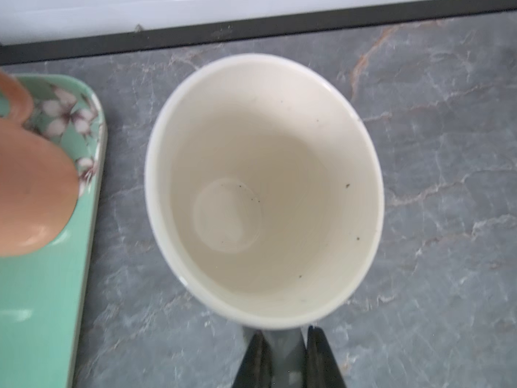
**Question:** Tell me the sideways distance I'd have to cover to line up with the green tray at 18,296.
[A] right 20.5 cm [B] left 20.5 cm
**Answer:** B

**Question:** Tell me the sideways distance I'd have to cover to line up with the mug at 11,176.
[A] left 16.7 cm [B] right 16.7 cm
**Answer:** A

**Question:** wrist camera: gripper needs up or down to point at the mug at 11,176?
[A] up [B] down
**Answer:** A

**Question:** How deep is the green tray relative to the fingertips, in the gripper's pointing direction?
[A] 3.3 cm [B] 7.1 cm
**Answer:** B

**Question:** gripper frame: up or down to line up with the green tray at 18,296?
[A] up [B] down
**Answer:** B

